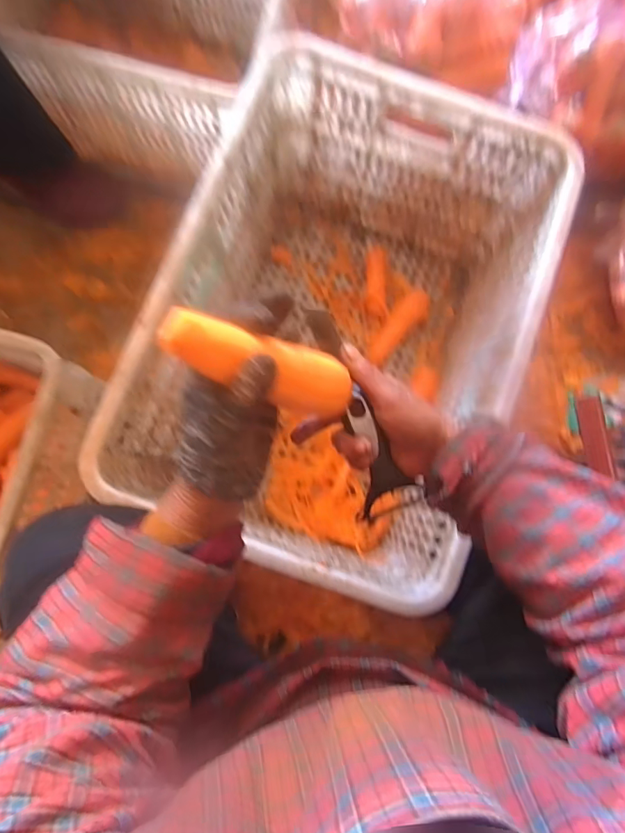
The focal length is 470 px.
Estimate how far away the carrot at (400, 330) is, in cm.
83.0
